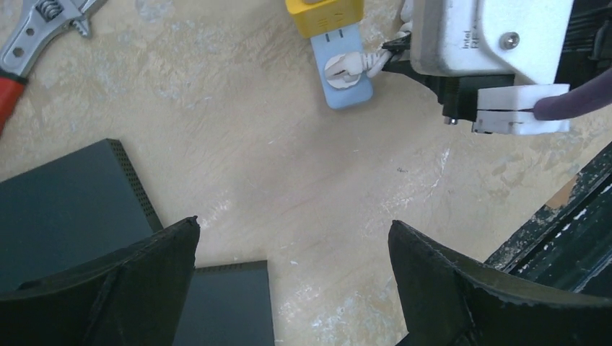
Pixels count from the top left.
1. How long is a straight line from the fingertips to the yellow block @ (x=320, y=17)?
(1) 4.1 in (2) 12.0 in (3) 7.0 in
3
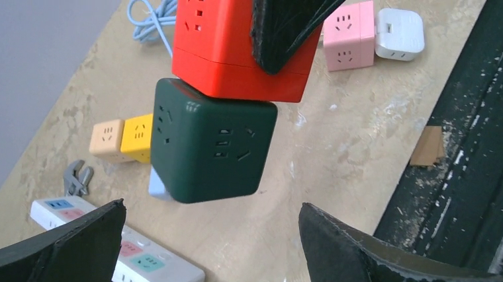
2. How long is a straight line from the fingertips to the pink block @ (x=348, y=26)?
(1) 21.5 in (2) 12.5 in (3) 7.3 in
2
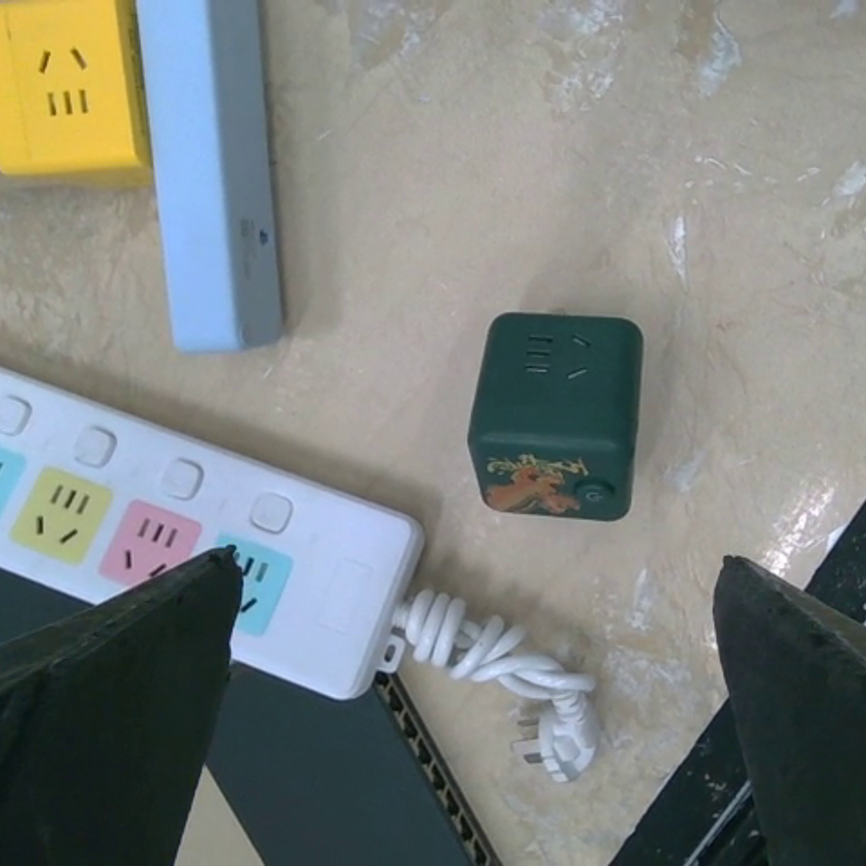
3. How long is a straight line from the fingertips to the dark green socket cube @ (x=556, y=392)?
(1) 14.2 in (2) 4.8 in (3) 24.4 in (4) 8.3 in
2
